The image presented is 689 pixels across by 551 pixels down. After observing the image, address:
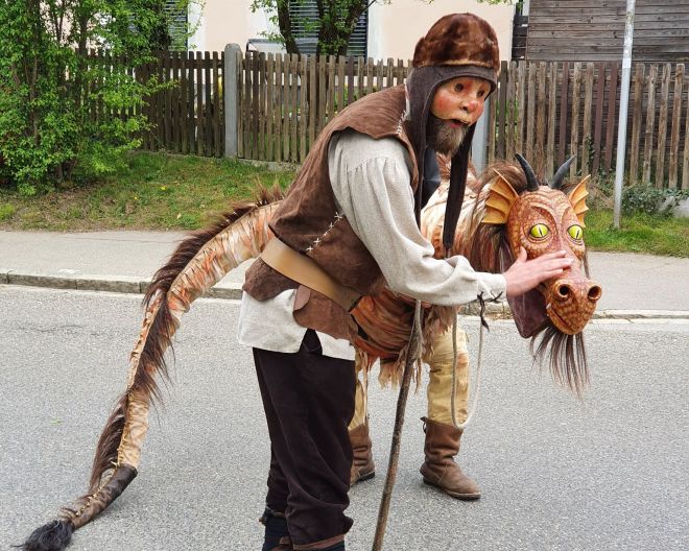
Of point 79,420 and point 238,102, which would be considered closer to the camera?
point 79,420

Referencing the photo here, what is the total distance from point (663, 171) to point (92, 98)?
22.8ft

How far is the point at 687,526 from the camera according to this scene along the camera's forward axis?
13.6ft

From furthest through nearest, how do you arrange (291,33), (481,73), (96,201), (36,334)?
(291,33) > (96,201) > (36,334) > (481,73)

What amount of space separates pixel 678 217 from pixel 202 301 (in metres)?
5.84

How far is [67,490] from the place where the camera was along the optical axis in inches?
173

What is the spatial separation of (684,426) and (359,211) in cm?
346

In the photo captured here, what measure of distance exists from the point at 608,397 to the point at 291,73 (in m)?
8.10

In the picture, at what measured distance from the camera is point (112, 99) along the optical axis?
11.2 m

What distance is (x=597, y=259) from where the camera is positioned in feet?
31.1

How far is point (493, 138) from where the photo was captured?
1172 cm

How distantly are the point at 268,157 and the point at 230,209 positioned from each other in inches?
356

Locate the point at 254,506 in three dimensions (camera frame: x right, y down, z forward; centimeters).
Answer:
(-41, 105, 428)

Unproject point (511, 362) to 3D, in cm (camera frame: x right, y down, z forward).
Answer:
(115, 60, 648)

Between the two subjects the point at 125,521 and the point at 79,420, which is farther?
the point at 79,420

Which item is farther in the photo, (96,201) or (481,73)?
(96,201)

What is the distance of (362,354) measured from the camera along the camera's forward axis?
408cm

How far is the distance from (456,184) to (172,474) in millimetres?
2306

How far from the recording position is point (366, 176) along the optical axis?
2.57 meters

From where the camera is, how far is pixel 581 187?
3.56 m

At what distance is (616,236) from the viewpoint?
32.9ft

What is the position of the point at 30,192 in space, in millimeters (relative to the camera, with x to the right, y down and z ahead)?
(-3705, -980, 11094)

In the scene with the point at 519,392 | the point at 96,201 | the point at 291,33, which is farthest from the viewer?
the point at 291,33
